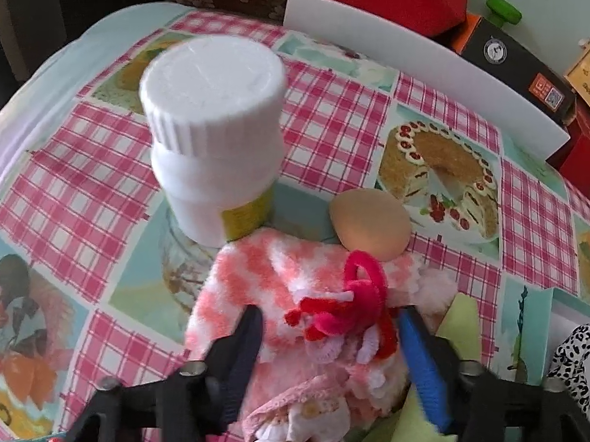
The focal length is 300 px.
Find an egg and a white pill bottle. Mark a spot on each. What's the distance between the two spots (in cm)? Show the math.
Egg: at (368, 220), depth ≈ 17.3 cm
White pill bottle: at (212, 93), depth ≈ 7.8 cm
Offset in the image plane ≈ 6.8 cm
Depth offset = 17.3 − 7.8 = 9.5 cm
Total distance = √(offset in the image plane² + depth offset²) = √(6.8² + 9.5²) = 11.7 cm
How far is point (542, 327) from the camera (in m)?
0.160
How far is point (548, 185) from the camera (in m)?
0.267
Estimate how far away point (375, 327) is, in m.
0.114
